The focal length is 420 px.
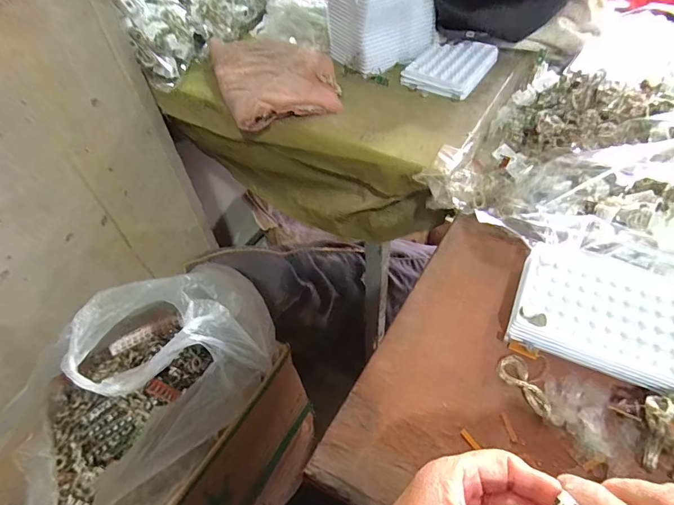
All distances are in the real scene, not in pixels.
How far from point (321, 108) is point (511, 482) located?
0.438 m

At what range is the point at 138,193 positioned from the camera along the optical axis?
643 millimetres

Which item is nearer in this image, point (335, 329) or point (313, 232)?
point (335, 329)

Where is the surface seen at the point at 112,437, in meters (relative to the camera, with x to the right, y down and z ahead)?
(-0.326, 0.268, 0.604)

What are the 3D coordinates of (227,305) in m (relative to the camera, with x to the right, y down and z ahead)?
(-0.126, 0.061, 0.479)

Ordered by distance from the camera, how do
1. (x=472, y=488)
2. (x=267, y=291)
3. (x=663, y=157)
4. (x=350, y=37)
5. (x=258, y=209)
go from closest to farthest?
1. (x=472, y=488)
2. (x=663, y=157)
3. (x=350, y=37)
4. (x=267, y=291)
5. (x=258, y=209)

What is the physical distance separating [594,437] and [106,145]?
0.630m

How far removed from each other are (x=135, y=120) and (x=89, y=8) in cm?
14.1

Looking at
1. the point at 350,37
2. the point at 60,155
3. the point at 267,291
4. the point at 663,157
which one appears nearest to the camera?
the point at 663,157

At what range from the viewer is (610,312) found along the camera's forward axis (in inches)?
13.53

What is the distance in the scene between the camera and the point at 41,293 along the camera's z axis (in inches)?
21.79

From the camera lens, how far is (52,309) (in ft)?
1.880

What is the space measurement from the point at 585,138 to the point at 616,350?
252 millimetres

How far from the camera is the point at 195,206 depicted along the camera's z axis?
0.762m

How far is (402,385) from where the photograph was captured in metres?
0.338

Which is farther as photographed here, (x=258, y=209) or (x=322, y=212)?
(x=258, y=209)

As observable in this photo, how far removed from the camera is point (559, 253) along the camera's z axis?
0.380 m

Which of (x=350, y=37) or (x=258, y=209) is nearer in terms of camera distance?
(x=350, y=37)

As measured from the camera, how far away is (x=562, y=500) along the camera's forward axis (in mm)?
194

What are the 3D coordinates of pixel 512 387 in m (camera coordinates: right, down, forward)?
(0.140, 0.108, 0.334)

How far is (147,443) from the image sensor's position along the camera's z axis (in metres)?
0.425

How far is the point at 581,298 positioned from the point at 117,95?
59.7 centimetres

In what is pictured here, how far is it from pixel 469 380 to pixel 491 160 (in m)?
0.287
